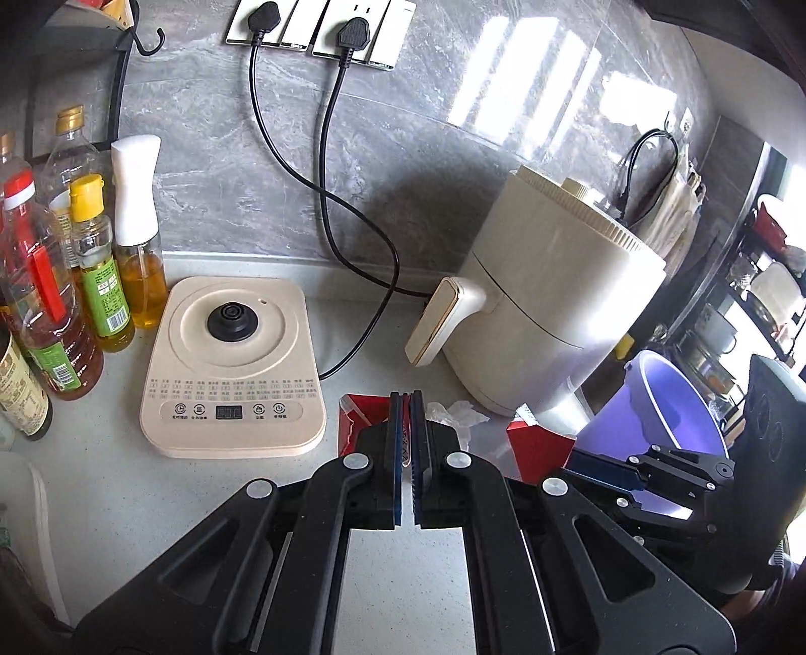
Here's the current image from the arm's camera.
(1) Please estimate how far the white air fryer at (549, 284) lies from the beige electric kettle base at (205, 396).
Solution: 32.2 cm
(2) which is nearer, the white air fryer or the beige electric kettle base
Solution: The beige electric kettle base
